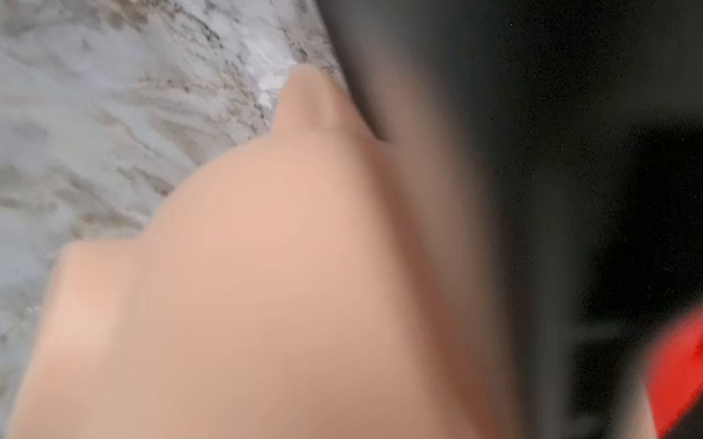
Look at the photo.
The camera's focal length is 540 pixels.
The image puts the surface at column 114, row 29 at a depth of 0.217 m.
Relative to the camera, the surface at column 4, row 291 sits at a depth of 0.150 m.
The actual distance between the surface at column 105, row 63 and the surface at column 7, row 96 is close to 0.033 m.
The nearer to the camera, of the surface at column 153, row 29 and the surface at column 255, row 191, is the surface at column 255, row 191.
